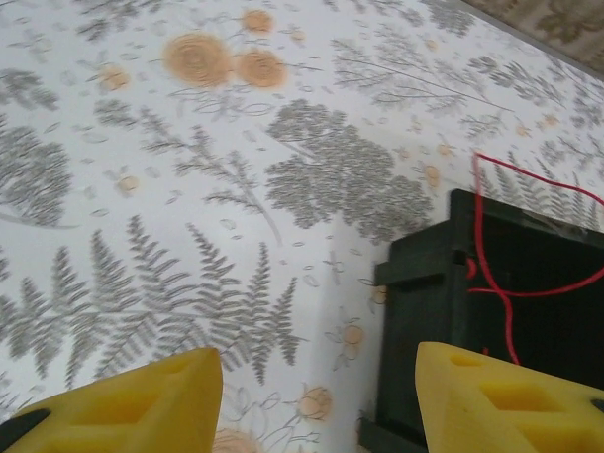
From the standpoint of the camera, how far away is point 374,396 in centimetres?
22.8

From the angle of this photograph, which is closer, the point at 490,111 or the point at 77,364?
the point at 77,364

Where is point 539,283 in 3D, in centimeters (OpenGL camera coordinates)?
(15.8, -3.8, -25.3)

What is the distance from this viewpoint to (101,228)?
8.10 inches

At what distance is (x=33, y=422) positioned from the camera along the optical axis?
0.06 metres

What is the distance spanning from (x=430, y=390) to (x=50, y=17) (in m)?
0.28

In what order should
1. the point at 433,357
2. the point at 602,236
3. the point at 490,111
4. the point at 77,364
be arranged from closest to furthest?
the point at 433,357 → the point at 77,364 → the point at 602,236 → the point at 490,111

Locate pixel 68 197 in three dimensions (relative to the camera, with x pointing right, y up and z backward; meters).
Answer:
(-0.123, 0.015, -0.205)

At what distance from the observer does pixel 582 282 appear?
0.21 metres

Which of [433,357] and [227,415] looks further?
[227,415]

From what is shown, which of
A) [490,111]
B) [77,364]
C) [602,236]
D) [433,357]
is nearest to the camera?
[433,357]

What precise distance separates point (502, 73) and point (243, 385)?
33.0cm

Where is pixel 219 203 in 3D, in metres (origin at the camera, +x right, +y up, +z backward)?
(-0.049, 0.013, -0.229)

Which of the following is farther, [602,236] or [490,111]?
[490,111]

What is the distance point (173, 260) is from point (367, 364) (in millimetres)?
129

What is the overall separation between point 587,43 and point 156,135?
43.4cm

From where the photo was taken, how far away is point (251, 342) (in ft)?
0.70

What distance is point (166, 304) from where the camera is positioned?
0.21 m

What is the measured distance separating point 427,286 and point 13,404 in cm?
20.3

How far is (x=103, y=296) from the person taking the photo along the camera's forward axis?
0.20m

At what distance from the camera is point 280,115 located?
25.6cm

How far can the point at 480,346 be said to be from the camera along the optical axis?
25.4 centimetres

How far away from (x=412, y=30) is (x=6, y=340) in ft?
1.12
